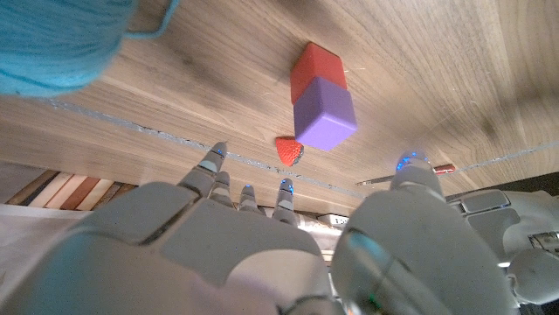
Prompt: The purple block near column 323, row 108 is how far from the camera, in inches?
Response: Somewhere near 6.1 inches.

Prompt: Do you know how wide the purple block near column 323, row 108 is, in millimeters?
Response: I'd say 59 millimeters.

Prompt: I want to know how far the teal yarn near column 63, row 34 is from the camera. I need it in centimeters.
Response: About 9.2 centimeters from the camera.

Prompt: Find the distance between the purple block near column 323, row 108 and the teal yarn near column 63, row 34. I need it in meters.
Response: Somewhere around 0.150 meters.

